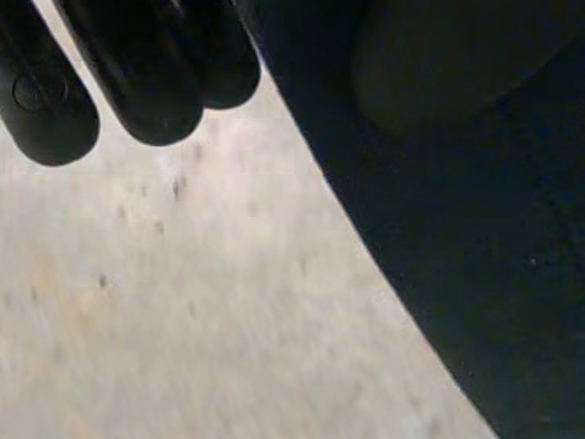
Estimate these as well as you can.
* **depth reading for the spot at 187,215:** 60.3 centimeters
* **depth gap the spot at 252,161 vs the spot at 480,431:** 11.1 centimeters
* **the spot at 110,297 depth estimate:** 58.2 centimeters
